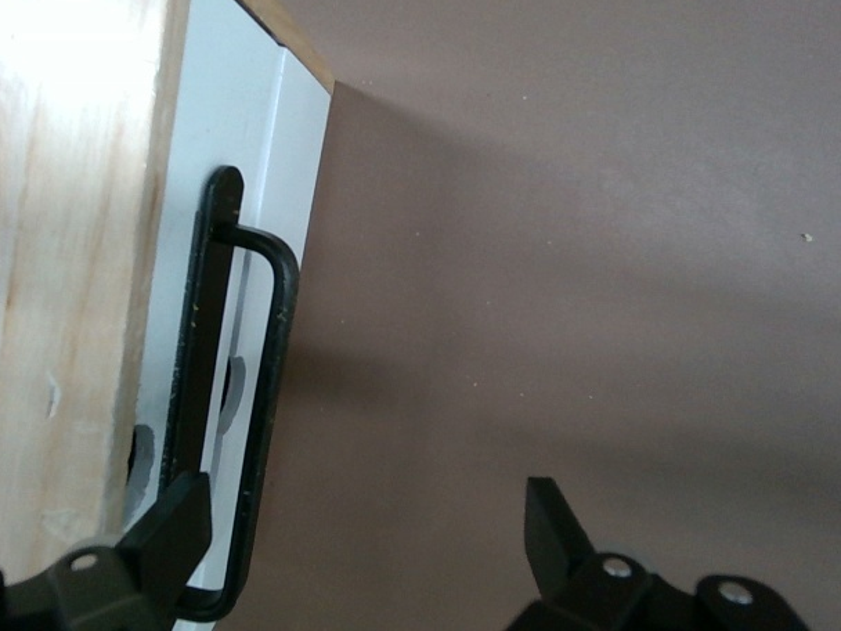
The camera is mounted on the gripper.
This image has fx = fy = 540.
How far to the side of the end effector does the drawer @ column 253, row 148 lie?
left by 51 millimeters

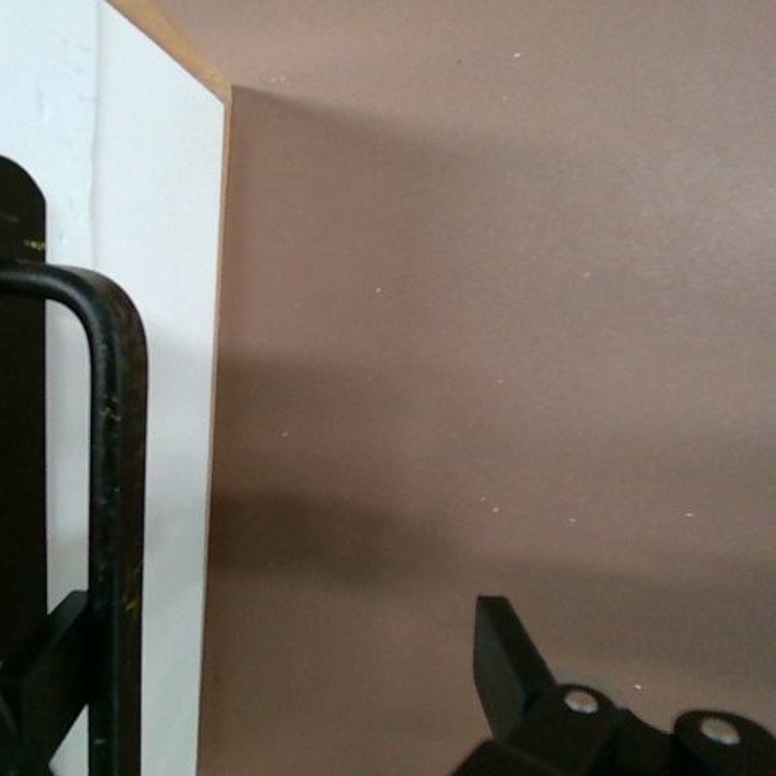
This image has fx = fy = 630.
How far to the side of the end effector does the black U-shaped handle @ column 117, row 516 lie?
left by 33 millimeters

